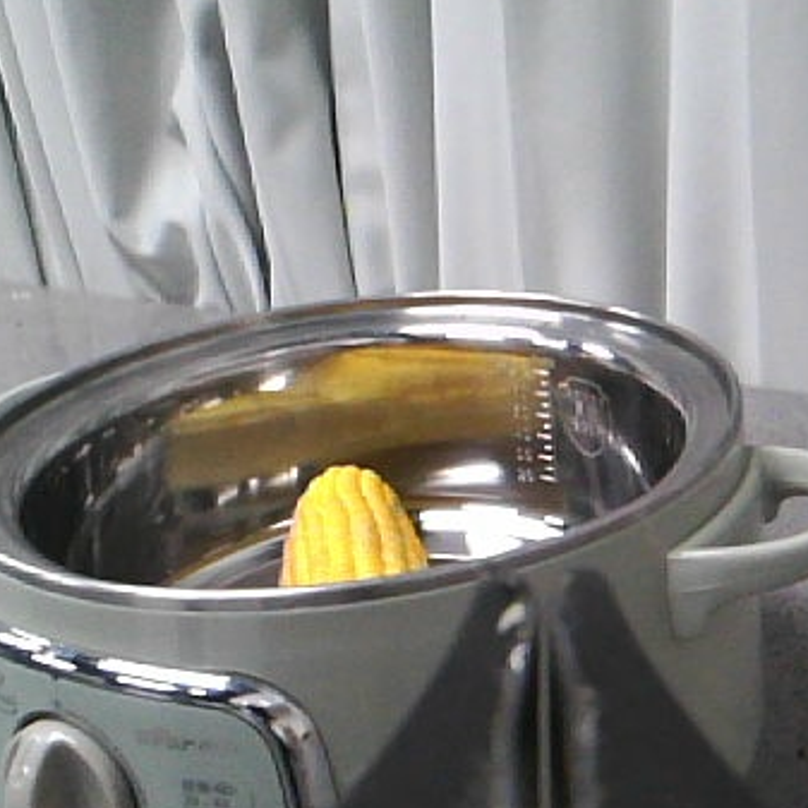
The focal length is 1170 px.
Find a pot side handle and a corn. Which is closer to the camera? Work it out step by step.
Pot side handle: pixel (708, 576), depth ≈ 28.7 cm
Corn: pixel (351, 531), depth ≈ 37.9 cm
Comparison: 28.7 < 37.9
Closer: pot side handle
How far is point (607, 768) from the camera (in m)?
0.079
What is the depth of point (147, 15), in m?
0.979
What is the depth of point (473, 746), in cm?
8.3
